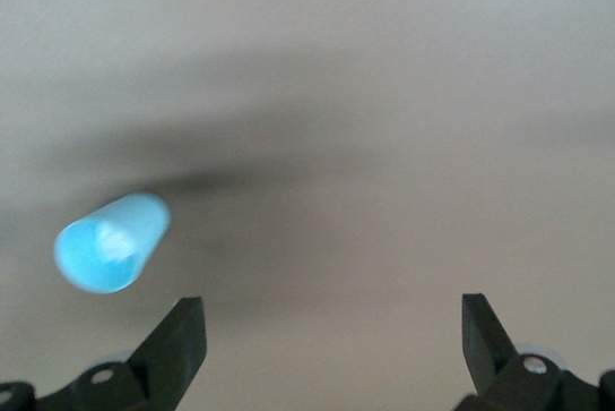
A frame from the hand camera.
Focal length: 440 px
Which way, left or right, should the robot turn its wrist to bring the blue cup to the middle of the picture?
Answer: Left.
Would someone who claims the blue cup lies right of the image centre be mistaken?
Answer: Yes.
